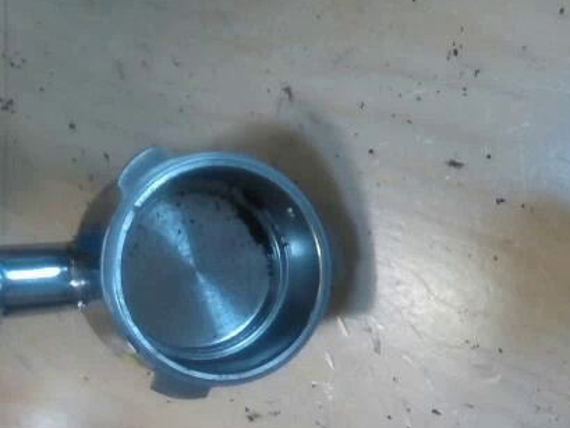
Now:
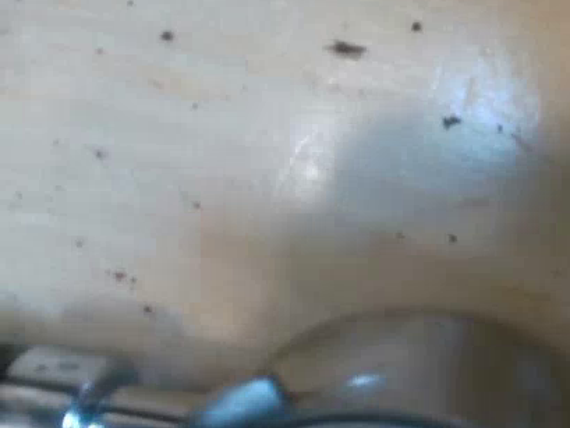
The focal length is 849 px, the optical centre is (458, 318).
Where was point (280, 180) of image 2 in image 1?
[414, 224]
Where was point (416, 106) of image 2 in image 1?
[484, 193]
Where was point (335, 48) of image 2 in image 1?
[449, 163]
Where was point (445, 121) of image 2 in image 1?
[497, 200]
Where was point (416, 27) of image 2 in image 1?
[488, 156]
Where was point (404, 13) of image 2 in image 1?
[484, 150]
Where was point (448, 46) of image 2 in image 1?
[502, 166]
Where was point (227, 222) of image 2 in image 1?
[384, 243]
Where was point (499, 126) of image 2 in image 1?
[523, 205]
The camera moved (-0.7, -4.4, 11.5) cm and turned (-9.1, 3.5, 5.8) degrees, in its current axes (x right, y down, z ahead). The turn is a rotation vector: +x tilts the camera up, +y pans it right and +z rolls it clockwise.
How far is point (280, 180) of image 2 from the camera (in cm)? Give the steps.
In image 1: (414, 224)
Lens distortion: small
With the camera's turn undone = (414, 224) rotated by (9.1, -3.5, -5.8) degrees = (343, 91)
Parallax in y = 91 - 180 = -89 px
Pixels from centre = 91 - 318 = -227 px
Depth = (focal length × move down - pixels from centre × move ahead) / parallax = (849 × (-4.4) - (-227) × 11.5) / (-89) = (-3735.6 - (-2610.5)) / (-89) = -1125.1 / (-89) = 12.6 cm
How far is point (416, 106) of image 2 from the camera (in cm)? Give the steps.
In image 1: (484, 193)
Lens distortion: small
With the camera's turn undone = (484, 193) rotated by (9.1, -3.5, -5.8) degrees = (412, 51)
Parallax in y = 51 - 106 = -55 px
Pixels from centre = 51 - 318 = -267 px
Depth = (focal length × move down - pixels from centre × move ahead) / parallax = (849 × (-4.4) - (-267) × 11.5) / (-55) = (-3735.6 - (-3070.5)) / (-55) = -665.1 / (-55) = 12.1 cm
